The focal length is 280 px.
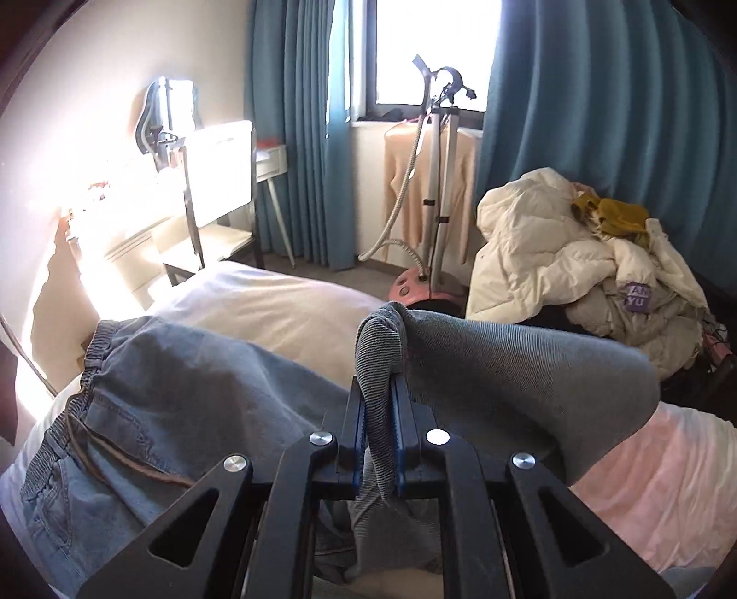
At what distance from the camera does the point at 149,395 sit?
20.6cm

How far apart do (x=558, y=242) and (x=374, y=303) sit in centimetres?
63.3

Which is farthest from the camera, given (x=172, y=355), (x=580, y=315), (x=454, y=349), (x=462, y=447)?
(x=580, y=315)

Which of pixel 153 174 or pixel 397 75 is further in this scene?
pixel 397 75

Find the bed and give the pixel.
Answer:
[285,318]

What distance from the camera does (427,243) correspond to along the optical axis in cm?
120.6

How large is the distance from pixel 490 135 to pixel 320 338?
40.59 inches

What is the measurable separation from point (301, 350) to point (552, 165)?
1.123 metres

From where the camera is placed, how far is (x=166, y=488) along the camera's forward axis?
0.154 m

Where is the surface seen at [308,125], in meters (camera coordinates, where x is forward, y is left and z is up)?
(1.158, 0.328, 0.918)

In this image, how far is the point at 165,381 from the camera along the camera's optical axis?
216 mm

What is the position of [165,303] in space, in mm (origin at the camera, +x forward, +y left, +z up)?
(357, 332, 10)

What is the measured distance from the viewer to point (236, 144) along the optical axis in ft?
2.618

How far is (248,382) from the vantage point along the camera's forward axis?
217mm

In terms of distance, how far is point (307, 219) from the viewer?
59.40 inches

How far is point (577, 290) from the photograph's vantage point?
0.593 meters

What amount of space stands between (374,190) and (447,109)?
2.099ft

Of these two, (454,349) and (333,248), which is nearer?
(454,349)
